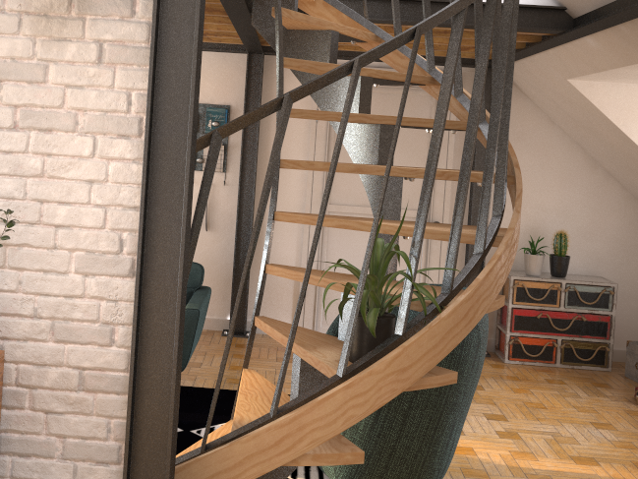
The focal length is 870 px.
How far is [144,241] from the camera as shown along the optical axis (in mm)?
2563

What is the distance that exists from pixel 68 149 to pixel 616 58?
138 inches

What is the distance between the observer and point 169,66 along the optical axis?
252 cm

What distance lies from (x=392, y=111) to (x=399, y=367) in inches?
181

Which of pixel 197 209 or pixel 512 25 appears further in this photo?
pixel 512 25

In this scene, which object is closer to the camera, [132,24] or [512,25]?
[132,24]

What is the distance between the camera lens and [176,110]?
254cm

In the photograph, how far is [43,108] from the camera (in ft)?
8.43

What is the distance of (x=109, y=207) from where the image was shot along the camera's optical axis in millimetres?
2608

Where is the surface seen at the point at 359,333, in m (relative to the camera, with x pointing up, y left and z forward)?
(-0.33, -0.14, 3.13)

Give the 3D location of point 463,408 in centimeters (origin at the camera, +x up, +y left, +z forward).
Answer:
(-79, -67, 428)

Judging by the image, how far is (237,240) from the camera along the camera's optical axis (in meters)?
7.30

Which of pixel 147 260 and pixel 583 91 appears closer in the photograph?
pixel 147 260

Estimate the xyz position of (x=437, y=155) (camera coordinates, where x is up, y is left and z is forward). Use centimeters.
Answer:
(29, -41, 302)

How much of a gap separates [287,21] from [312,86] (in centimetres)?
135

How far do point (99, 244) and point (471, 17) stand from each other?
3066 mm

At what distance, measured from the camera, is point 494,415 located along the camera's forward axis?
5758 mm

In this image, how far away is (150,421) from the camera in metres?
2.64

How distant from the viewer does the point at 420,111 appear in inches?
287

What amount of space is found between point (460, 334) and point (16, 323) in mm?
1487

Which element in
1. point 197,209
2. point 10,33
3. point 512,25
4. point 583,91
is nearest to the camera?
point 10,33

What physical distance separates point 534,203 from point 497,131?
4.25 meters

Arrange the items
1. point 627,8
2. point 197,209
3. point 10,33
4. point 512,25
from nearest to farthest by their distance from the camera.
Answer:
point 10,33 → point 197,209 → point 512,25 → point 627,8
